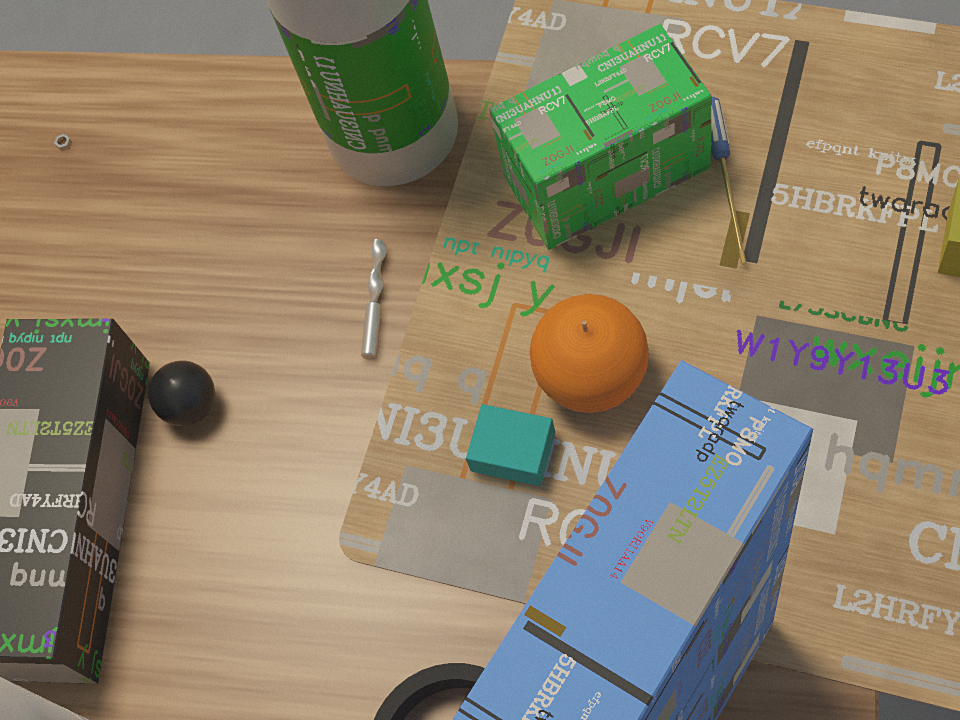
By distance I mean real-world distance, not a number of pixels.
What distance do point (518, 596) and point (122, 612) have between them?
233 millimetres

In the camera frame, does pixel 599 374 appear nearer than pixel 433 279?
Yes

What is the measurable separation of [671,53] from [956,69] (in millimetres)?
199

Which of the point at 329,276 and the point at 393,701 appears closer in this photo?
the point at 393,701

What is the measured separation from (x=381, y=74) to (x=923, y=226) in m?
0.338

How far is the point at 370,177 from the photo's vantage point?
37.01 inches

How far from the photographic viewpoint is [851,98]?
3.036 ft

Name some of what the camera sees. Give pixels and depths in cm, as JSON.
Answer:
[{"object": "screwdriver", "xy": [721, 156], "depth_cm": 91.1}]

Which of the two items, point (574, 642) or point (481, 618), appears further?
point (481, 618)

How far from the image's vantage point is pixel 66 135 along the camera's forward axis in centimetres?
99.1

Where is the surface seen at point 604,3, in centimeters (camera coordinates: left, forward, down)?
(-8.4, 98.1, -23.9)

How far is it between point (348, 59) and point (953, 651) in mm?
462

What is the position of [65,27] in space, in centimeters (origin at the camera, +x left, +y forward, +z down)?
(58.2, 205.0, -46.7)

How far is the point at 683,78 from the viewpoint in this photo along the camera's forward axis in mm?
852

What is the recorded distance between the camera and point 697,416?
1.773 ft

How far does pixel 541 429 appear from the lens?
32.97 inches

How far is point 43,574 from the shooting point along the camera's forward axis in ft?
2.616

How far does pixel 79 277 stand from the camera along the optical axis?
95.0 cm
